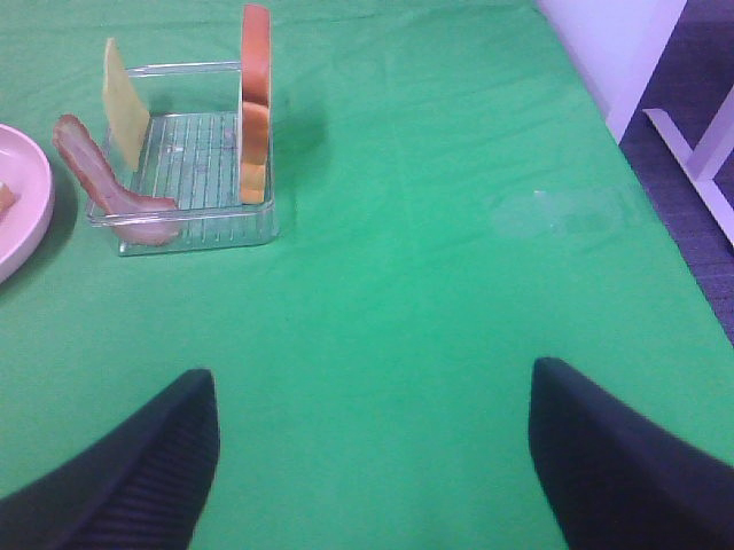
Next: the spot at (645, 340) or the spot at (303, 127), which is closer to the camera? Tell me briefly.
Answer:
The spot at (645, 340) is the nearer one.
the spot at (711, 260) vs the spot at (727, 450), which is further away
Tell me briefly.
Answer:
The more distant is the spot at (711, 260).
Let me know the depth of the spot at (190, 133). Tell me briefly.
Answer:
Looks like 53.1 centimeters.
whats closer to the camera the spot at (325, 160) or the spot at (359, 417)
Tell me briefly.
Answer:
The spot at (359, 417) is closer to the camera.
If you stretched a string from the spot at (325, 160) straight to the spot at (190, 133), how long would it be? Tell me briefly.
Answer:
13.0 centimeters
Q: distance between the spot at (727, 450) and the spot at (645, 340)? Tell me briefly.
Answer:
roughly 8.1 centimeters
